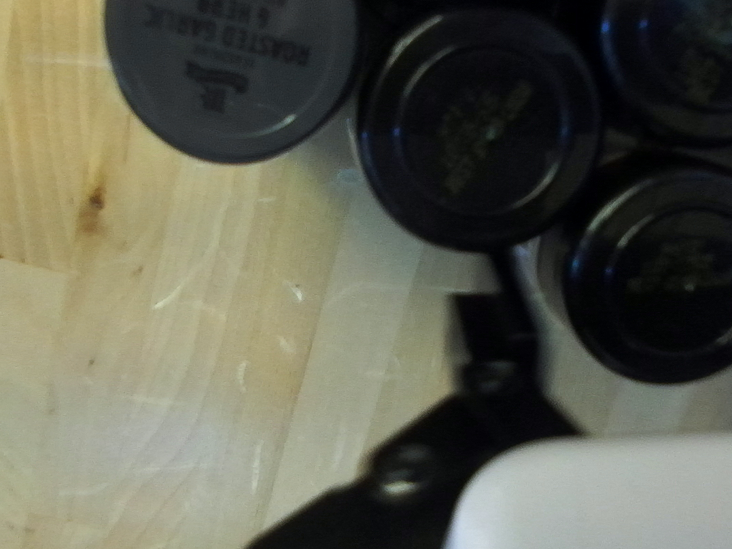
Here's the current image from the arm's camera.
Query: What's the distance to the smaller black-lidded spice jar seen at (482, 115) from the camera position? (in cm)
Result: 12.4 cm
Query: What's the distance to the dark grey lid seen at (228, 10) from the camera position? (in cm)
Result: 11.3 cm
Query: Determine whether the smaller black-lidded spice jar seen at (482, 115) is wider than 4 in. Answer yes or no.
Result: No
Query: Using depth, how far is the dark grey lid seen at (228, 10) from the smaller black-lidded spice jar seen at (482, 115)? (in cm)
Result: 4.6 cm
